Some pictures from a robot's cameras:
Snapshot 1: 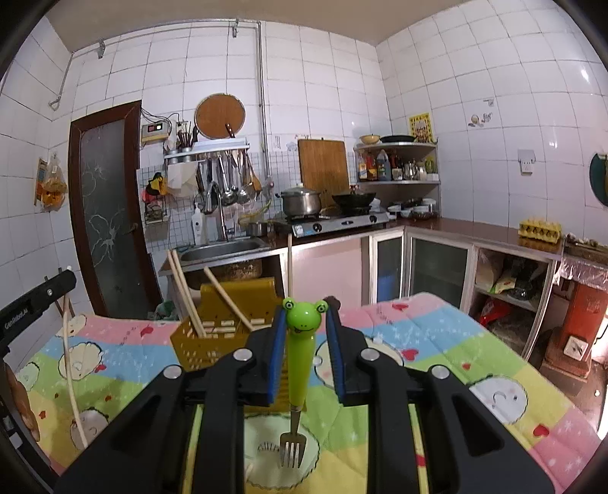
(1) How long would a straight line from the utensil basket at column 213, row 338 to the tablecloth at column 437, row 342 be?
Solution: It comes to 35 centimeters.
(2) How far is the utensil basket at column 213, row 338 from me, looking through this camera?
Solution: Looks like 23 centimeters.
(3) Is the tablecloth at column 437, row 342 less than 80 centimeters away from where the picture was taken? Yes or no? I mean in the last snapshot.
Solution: Yes
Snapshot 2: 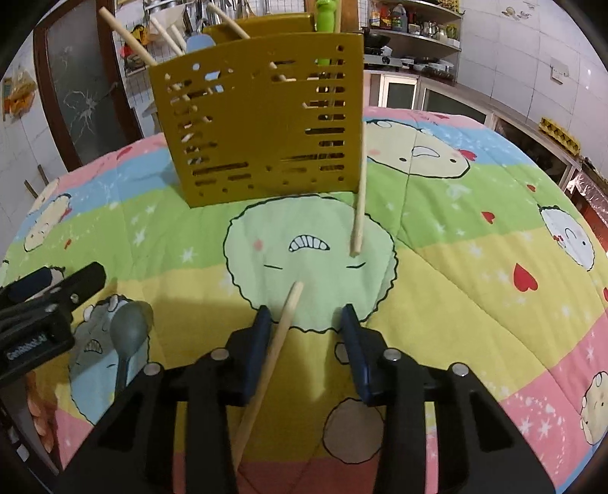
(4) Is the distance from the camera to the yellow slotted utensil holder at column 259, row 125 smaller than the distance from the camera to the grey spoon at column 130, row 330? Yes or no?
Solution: No
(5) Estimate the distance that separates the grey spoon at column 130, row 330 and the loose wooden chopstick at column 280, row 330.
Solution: Roughly 10 centimeters in a straight line.
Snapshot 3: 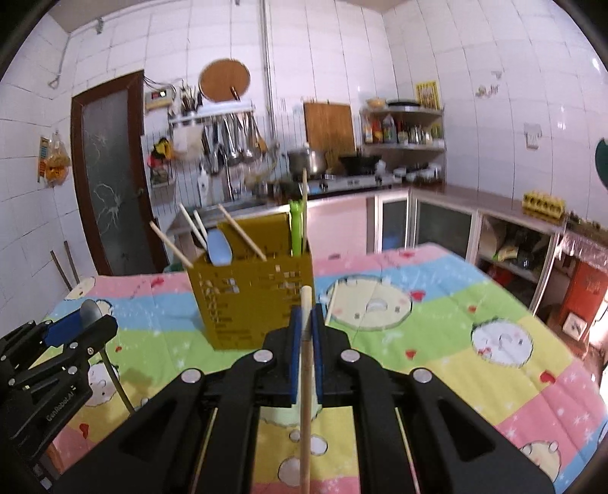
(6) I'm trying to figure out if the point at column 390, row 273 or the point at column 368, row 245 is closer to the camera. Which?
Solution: Closer: the point at column 390, row 273
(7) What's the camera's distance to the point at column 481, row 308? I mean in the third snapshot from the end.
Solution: That's 120 centimeters.
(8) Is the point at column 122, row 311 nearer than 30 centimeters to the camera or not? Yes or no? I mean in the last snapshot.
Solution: No
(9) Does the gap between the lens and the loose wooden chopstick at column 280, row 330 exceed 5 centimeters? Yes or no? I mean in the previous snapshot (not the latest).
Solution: Yes
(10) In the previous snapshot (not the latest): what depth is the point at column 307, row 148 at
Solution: The depth is 16 centimeters.
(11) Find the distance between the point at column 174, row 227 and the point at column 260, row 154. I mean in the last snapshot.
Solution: They're about 80 centimeters apart.
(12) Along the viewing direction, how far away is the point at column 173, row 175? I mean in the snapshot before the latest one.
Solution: The point at column 173, row 175 sits about 23 centimeters away.
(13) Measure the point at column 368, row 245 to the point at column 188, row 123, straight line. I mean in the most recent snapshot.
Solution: Just about 147 centimeters.
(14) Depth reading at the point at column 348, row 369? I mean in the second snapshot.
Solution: Depth: 10 centimeters.
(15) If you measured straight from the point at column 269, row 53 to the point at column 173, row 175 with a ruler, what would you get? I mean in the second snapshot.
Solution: About 18 centimeters apart.
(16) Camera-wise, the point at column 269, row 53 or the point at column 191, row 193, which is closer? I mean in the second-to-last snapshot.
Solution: That would be the point at column 269, row 53.
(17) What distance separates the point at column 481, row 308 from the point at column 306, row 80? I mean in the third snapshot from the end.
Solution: I get 221 centimeters.
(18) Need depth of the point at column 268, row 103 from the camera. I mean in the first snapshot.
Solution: That's 154 centimeters.
